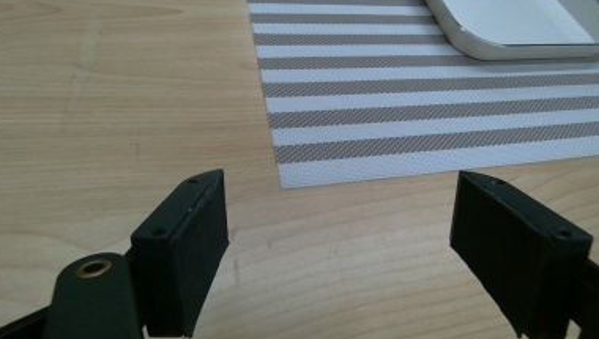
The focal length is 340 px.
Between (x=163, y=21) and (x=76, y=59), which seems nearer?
(x=76, y=59)

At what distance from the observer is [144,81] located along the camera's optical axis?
0.641 ft

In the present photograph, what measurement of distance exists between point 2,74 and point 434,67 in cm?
25.6

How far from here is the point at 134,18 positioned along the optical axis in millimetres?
221

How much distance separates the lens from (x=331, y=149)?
187mm

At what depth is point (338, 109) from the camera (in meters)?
0.202

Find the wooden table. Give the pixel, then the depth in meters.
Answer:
(95,103), 0.184 meters

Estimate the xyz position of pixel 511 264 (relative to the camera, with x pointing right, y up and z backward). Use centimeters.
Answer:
(4.7, -2.1, -7.4)

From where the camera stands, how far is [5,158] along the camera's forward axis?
161mm

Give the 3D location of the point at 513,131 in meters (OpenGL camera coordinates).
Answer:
(0.136, 0.024, -0.212)

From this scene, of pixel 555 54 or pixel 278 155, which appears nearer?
pixel 278 155

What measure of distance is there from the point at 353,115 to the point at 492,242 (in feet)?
0.431

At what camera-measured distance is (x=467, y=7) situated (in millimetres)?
279

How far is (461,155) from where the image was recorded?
0.196 metres

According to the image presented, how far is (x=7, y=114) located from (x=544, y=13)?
1.285ft

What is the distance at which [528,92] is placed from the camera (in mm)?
234

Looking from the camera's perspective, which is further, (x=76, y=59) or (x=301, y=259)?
(x=76, y=59)

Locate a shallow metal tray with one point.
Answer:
(520,44)

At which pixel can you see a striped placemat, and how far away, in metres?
(416, 103), 0.213 metres

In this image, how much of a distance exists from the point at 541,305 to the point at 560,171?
17.4 cm
